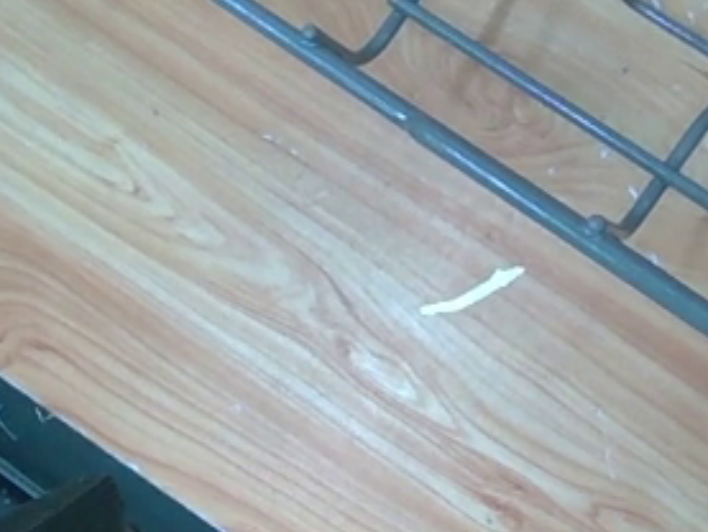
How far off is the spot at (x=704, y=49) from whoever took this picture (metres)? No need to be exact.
0.31 m

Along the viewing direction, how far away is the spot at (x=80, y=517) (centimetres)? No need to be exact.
14 cm

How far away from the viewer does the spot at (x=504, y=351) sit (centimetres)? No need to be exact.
33 cm

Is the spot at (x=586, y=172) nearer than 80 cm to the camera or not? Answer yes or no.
yes

